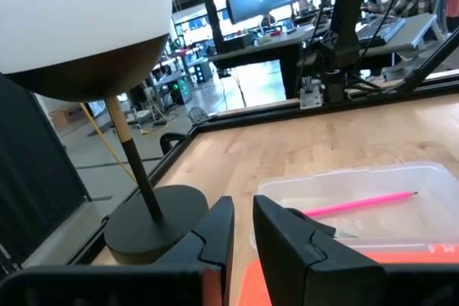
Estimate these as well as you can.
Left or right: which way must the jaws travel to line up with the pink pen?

Right

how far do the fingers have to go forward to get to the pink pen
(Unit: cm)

19.6 cm

